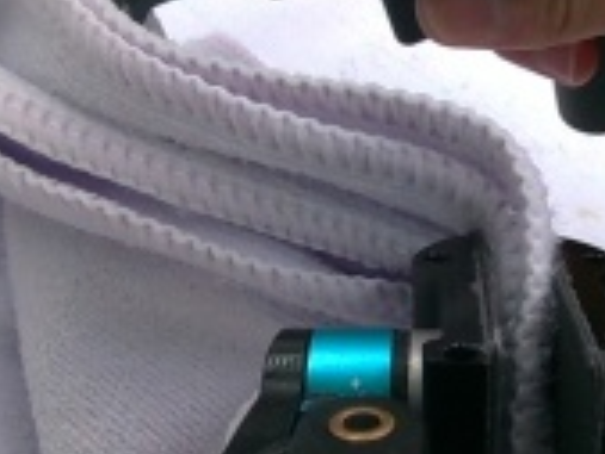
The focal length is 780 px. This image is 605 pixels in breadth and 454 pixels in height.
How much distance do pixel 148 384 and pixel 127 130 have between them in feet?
0.169

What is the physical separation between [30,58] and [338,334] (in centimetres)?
8.2

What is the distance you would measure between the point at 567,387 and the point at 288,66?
0.229m

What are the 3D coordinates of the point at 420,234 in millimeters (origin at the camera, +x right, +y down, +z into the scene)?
(19, 1, 122)

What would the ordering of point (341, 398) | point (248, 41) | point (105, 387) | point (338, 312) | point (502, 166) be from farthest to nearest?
point (248, 41) > point (105, 387) > point (338, 312) > point (502, 166) > point (341, 398)

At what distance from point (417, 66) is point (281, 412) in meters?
0.261

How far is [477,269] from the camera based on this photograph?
96 mm

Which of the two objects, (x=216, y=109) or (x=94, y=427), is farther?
(x=94, y=427)

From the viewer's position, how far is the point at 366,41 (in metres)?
0.322

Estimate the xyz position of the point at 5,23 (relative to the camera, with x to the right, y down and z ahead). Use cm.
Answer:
(-4.8, -3.4, 14.1)

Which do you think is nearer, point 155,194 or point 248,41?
point 155,194

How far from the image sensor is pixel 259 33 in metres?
0.304

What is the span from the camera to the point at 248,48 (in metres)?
0.296

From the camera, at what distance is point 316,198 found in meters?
0.127

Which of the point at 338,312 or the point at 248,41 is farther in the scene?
the point at 248,41

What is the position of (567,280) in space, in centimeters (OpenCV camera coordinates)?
(3.2, 0.6, 9.1)

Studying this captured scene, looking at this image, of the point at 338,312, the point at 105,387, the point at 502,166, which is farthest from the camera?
the point at 105,387

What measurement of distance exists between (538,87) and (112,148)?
0.249 m

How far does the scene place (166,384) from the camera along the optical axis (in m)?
0.156

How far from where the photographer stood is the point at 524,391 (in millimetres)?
88

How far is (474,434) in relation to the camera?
2.98 inches

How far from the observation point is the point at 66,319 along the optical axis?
6.47 inches

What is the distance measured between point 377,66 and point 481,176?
20.9cm
